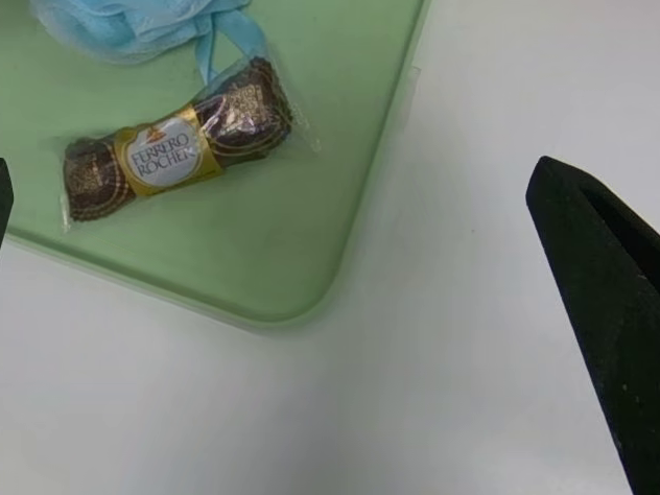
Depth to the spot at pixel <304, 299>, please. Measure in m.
Approximately 0.315 m.
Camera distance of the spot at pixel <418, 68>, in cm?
Approximately 33.0 cm.
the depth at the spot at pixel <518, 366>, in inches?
Approximately 11.7 in.
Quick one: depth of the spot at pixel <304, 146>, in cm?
Approximately 32.9 cm.
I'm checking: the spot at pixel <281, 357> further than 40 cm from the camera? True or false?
False.
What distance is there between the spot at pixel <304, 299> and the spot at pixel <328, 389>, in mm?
Approximately 41 mm.
